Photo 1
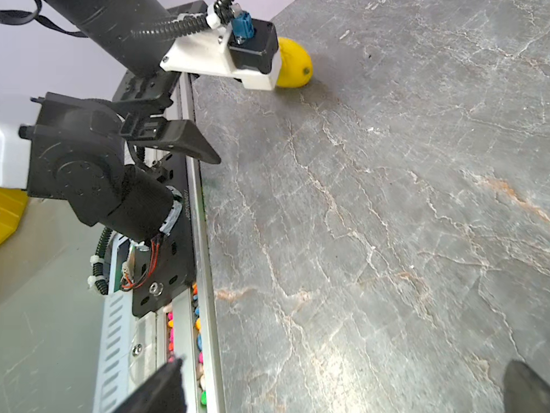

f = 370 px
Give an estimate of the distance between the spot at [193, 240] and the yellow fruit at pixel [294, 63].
20.5 centimeters
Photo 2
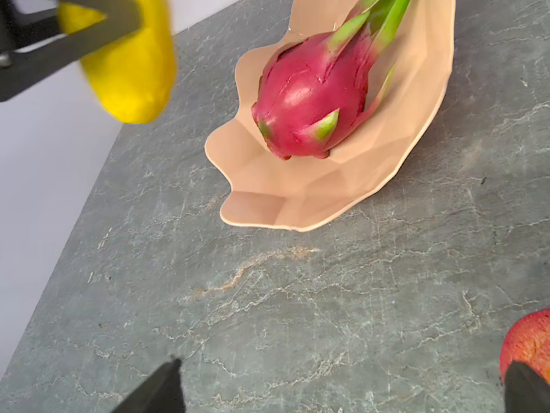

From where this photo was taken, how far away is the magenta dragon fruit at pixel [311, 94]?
28.1 centimeters
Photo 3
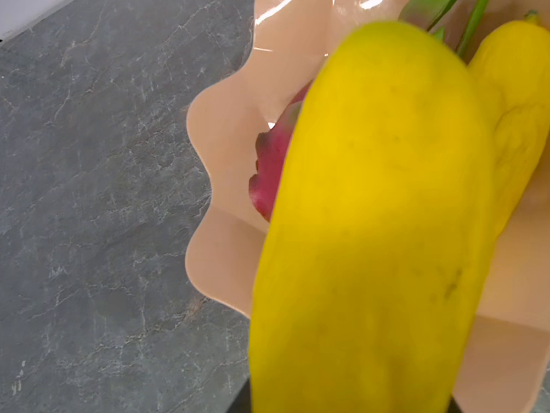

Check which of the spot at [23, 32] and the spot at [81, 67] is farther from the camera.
the spot at [23, 32]
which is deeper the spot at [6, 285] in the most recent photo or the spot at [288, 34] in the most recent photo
the spot at [6, 285] in the most recent photo
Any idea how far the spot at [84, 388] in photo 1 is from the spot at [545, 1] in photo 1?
53.1 centimeters
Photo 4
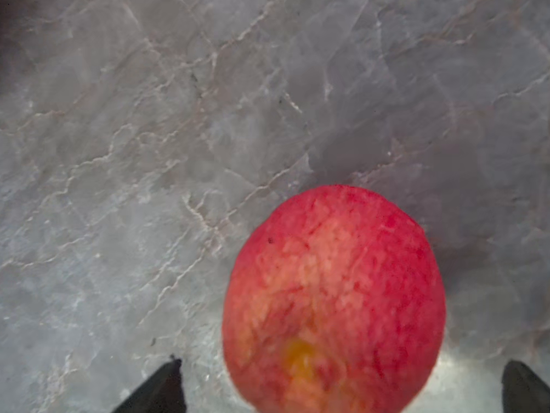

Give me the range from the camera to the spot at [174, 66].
13.2 centimeters
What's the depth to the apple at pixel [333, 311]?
7.2 centimeters
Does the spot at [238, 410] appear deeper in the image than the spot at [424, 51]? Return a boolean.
true
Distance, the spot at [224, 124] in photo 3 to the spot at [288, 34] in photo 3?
7.2 centimeters
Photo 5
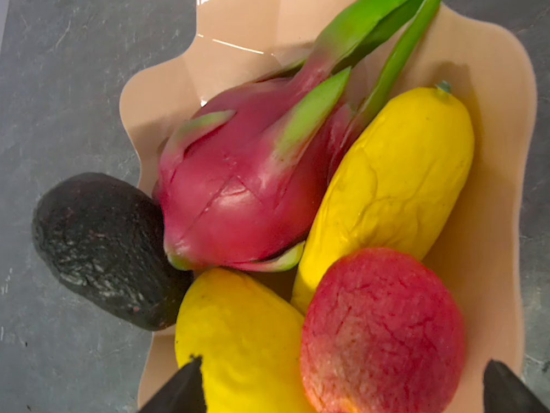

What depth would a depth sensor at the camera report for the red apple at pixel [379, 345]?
10.8 centimeters
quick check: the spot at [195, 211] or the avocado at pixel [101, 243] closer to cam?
the spot at [195, 211]
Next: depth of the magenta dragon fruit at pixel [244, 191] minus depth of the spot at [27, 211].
-35.1 centimeters
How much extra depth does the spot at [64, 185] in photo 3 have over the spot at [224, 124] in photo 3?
21.0 centimeters
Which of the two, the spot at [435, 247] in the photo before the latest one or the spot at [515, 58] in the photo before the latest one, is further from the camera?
the spot at [435, 247] in the photo before the latest one
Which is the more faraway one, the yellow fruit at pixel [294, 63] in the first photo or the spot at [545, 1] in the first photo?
the yellow fruit at pixel [294, 63] in the first photo
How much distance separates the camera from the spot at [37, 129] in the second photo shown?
76.4 centimeters
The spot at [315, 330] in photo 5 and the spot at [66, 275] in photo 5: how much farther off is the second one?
8.1 centimeters
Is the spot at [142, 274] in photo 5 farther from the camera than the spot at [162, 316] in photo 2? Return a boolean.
false
